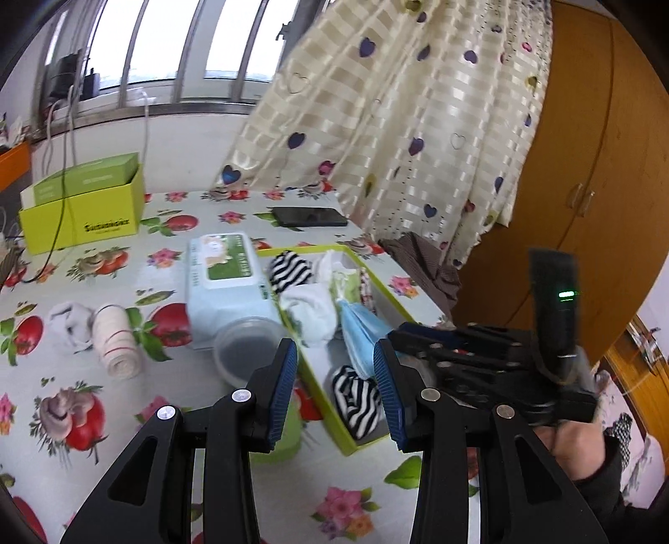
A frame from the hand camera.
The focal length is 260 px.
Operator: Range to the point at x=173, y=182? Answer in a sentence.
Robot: The depth is 49.0 centimetres.
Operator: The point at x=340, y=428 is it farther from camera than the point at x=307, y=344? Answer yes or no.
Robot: No
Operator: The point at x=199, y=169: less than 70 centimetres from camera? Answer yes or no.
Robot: Yes
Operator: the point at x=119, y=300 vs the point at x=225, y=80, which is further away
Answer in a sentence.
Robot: The point at x=225, y=80 is deeper.
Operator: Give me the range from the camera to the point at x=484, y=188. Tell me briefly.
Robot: Maybe 75.2 centimetres.
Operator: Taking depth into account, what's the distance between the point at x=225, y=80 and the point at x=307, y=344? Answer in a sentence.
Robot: I get 63.6 centimetres.
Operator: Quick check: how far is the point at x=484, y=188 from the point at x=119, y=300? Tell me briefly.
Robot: Roughly 101.7 centimetres in a straight line.
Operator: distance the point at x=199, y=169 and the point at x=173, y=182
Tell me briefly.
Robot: About 7.1 centimetres, straight-line.
